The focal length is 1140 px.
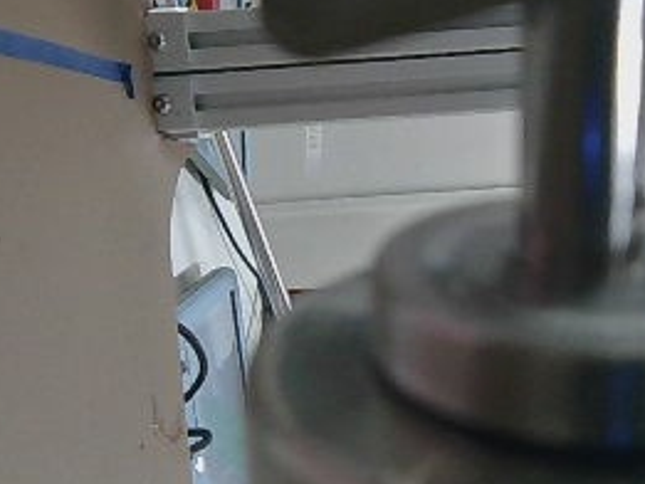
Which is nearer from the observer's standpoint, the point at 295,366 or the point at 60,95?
the point at 295,366

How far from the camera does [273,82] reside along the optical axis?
604mm

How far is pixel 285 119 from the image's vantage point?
0.605 meters

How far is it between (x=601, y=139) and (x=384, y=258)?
0.163 feet

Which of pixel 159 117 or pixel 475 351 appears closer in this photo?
pixel 475 351

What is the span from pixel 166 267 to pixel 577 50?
0.469 meters

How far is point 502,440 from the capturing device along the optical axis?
7.44 inches

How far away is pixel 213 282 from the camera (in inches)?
40.88

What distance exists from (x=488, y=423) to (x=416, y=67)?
41.9 cm

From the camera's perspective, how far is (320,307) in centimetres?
23.7

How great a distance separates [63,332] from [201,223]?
0.618 metres

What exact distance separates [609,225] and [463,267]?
2.8cm

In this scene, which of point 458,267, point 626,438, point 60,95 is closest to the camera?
point 626,438

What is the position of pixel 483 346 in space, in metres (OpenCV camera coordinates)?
(0.027, 0.018, 0.190)

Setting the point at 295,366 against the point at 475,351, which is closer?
the point at 475,351

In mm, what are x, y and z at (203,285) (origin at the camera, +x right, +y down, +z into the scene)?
(-103, 38, 1014)

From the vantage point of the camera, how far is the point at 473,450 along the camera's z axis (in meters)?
0.189

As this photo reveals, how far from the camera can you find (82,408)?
19.85 inches

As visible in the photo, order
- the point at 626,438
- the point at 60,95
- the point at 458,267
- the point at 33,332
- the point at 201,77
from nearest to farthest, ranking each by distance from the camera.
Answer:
the point at 626,438 < the point at 458,267 < the point at 33,332 < the point at 60,95 < the point at 201,77

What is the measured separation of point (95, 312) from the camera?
1.727 ft

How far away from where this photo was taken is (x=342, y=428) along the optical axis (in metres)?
0.201

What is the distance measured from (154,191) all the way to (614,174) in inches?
17.74

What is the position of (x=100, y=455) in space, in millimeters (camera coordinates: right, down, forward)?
(-99, 96, 520)
